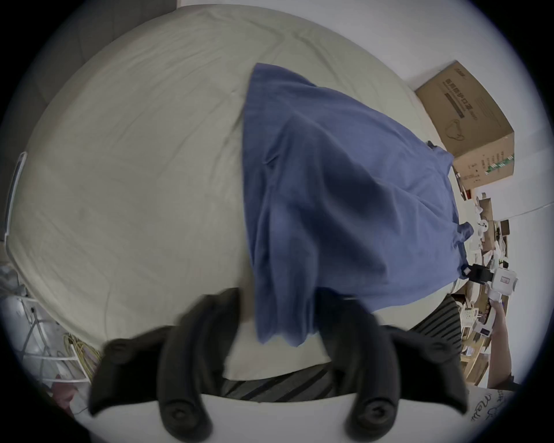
[INFO] the spot at x=333, y=121 range from camera (cm): 18
[INFO] the spot at x=293, y=88 or the spot at x=191, y=88 in front: spot at x=191, y=88
[INFO] the spot at x=374, y=105 camera depth (cm): 22
[INFO] nearer to lens (the spot at x=265, y=78 / the spot at x=342, y=95): spot at x=265, y=78
[INFO] the spot at x=353, y=109 range from camera (cm): 19
